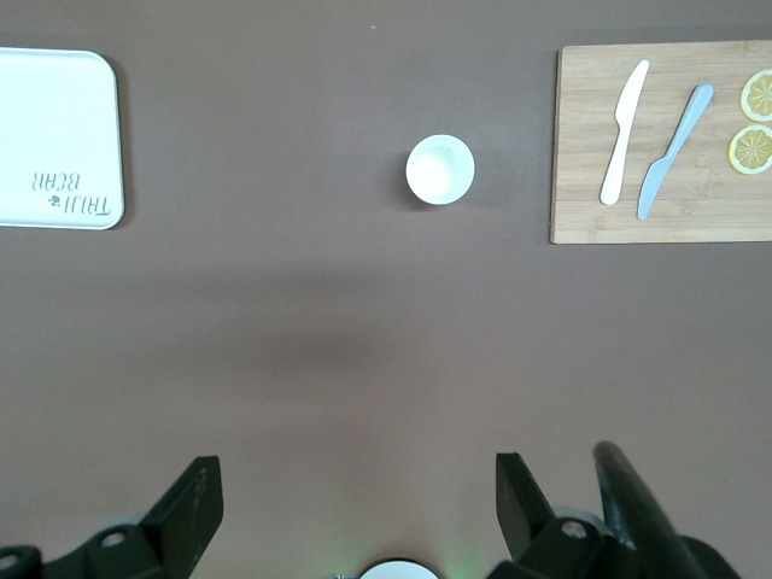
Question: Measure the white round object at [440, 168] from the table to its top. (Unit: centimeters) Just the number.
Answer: 6.3

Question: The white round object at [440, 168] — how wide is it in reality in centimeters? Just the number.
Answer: 7.7

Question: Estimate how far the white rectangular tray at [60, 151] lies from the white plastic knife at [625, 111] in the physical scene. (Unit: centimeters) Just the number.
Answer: 72.0

